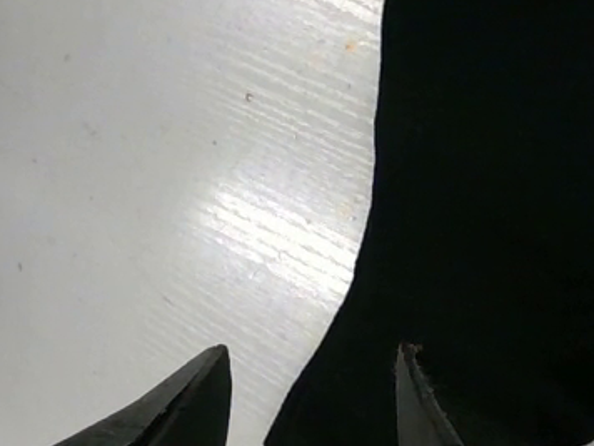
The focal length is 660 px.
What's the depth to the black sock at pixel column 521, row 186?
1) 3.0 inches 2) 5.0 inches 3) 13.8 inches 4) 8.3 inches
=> 4) 8.3 inches
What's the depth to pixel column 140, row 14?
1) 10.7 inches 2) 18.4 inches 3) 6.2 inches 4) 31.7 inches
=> 1) 10.7 inches
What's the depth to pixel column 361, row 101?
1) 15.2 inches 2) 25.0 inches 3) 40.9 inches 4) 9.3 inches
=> 4) 9.3 inches
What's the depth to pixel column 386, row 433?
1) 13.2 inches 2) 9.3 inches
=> 2) 9.3 inches
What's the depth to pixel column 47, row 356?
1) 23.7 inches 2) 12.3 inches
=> 2) 12.3 inches
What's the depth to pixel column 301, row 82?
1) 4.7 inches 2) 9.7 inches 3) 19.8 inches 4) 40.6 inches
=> 2) 9.7 inches
